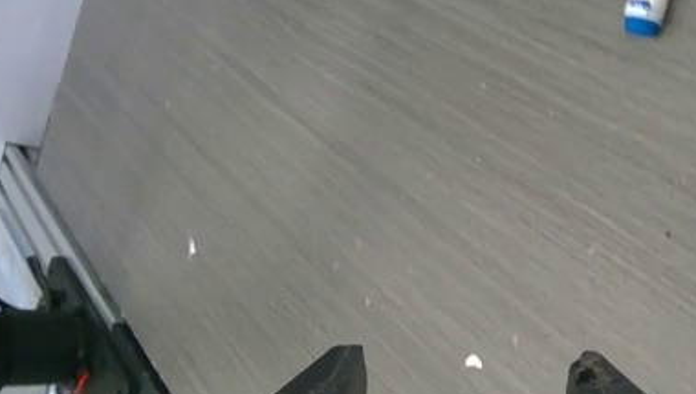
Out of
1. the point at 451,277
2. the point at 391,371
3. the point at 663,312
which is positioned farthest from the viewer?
the point at 391,371

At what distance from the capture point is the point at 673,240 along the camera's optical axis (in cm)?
29.2

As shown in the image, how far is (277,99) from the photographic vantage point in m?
0.521

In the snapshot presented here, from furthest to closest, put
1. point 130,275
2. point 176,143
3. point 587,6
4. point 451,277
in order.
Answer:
point 130,275
point 176,143
point 451,277
point 587,6

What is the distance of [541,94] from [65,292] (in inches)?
20.35

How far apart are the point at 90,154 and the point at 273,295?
0.318 m

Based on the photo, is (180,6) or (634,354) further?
(180,6)

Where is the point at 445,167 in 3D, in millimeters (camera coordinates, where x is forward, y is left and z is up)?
(394, -50, 14)

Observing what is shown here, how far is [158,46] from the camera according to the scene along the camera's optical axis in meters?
0.661

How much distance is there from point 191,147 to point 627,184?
1.203 feet

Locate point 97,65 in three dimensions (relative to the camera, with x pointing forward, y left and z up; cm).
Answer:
(75.5, 21.5, 11.4)

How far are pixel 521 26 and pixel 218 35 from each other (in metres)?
0.280

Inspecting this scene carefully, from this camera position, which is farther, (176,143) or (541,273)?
(176,143)

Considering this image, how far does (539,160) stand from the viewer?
348 millimetres

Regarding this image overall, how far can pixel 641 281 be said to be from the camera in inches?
11.80

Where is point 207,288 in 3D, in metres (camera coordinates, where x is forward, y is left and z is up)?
(0.561, 0.093, -0.064)

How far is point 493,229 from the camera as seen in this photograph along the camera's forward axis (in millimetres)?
364

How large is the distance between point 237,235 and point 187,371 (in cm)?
10.8

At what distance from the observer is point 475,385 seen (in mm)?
362

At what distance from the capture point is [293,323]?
18.88 inches

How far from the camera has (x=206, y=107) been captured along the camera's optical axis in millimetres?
591

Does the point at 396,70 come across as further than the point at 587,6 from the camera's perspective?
Yes

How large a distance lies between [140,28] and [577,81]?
0.451m
